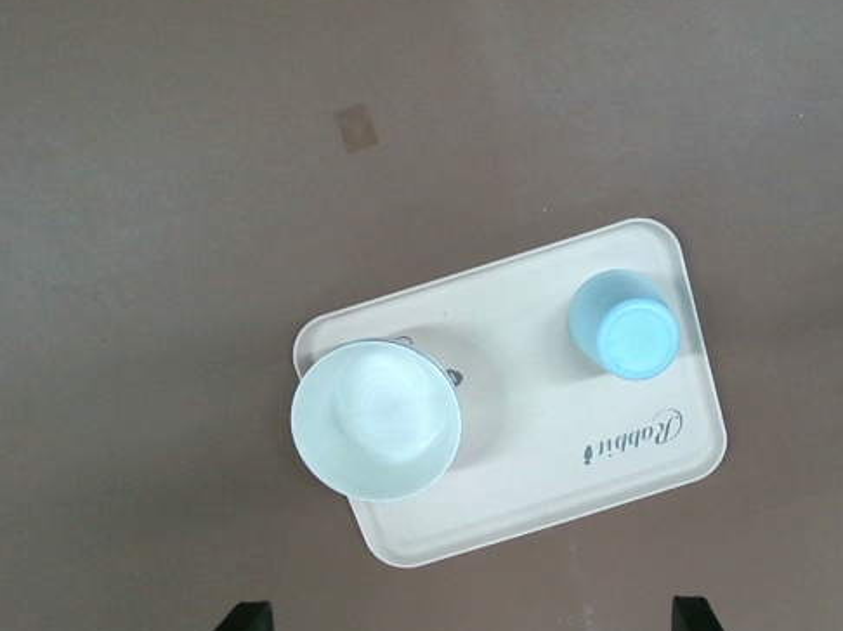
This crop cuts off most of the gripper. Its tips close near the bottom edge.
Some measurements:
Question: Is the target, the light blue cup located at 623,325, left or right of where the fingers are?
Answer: Right

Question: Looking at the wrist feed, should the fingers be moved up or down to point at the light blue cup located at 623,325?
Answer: Up

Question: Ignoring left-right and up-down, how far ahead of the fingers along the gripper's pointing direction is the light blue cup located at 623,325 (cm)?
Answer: 27.5 cm

